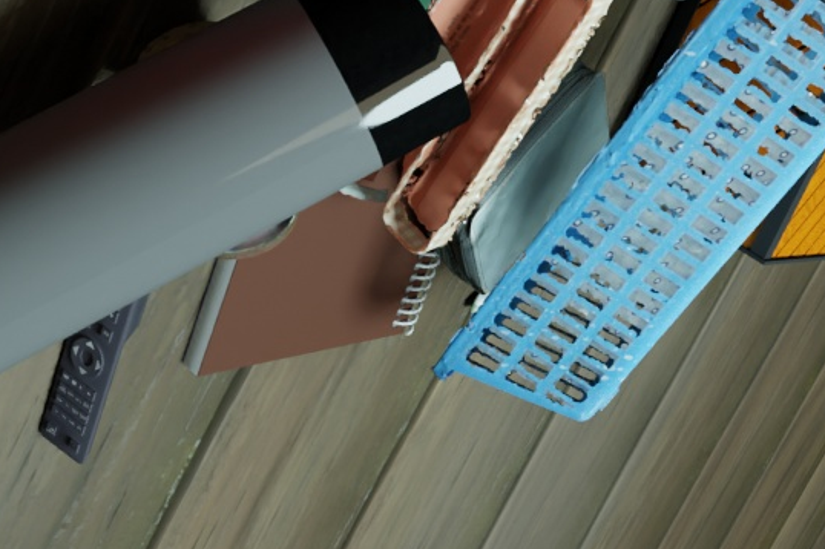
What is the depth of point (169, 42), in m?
0.621
